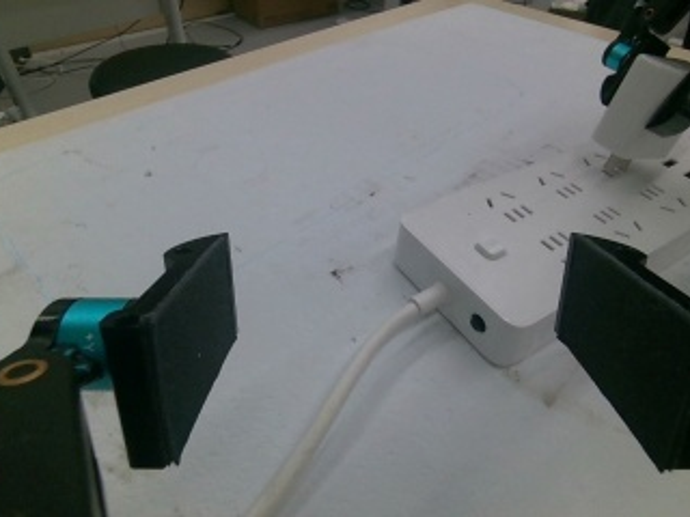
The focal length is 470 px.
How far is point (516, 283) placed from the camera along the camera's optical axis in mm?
207

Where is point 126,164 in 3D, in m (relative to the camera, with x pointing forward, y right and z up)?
(0.321, -0.149, 0.064)

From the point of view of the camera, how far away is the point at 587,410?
7.53 inches

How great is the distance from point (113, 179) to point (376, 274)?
0.188m

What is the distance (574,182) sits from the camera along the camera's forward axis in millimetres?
268

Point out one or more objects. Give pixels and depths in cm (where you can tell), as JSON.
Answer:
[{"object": "charger", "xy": [641, 106], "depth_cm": 24.1}, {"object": "white cable", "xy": [339, 390]}, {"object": "strip", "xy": [527, 268], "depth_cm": 21.4}]

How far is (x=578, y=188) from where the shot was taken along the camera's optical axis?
10.38 inches

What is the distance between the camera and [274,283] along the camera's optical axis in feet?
0.798

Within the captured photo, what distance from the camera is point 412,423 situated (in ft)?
0.609

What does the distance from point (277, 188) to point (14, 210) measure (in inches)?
6.18

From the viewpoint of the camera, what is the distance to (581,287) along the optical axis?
0.319ft

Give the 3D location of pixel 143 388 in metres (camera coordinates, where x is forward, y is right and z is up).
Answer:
(0.071, -0.030, -0.020)

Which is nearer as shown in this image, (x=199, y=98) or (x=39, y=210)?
(x=39, y=210)

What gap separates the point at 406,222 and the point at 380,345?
0.221 ft

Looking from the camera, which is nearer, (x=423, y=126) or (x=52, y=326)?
(x=52, y=326)

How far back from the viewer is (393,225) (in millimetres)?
282

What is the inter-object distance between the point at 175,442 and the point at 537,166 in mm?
266

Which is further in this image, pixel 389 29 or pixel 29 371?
pixel 389 29
